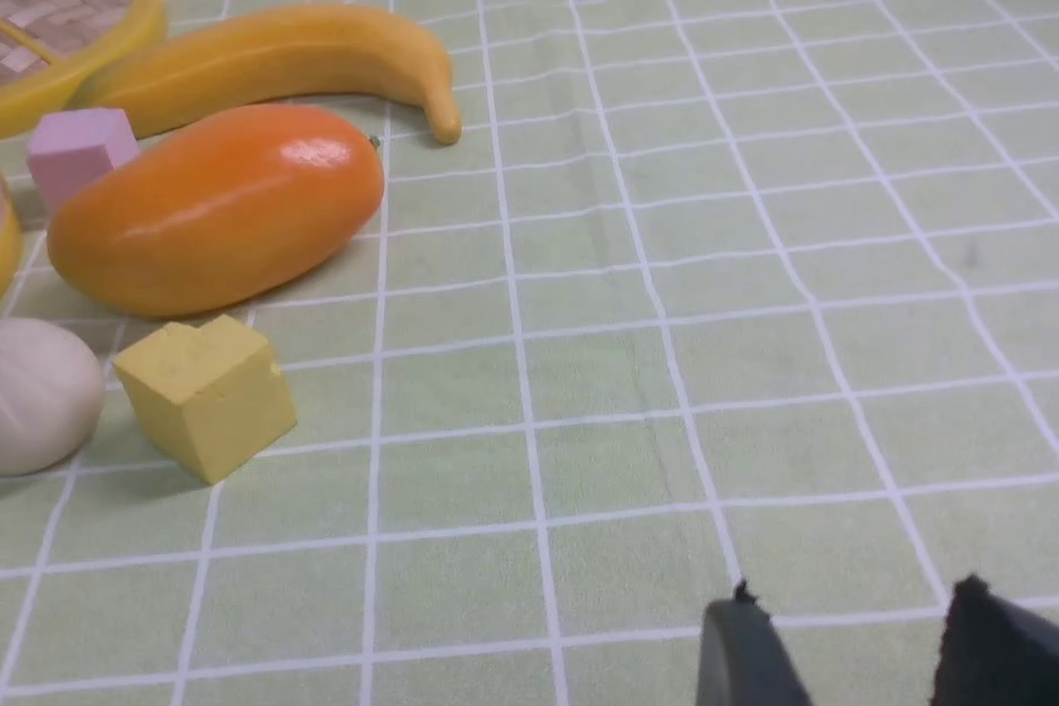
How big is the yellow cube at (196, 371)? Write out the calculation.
True size ≈ 4.7 cm
Endpoints: (167, 323), (249, 458)
Size in the image = √((249 − 167)² + (458 − 323)²) = 158 px
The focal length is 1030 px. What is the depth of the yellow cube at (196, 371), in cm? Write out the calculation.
Depth = focal length × true size ÷ size in the image = 1030 × 4.7 ÷ 158 = 30.6 cm
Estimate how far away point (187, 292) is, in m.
0.357
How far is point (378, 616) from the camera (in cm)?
26.9
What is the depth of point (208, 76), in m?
0.475
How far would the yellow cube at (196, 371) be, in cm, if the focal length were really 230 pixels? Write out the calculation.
Depth = focal length × true size ÷ size in the image = 230 × 4.7 ÷ 158 = 6.8 cm
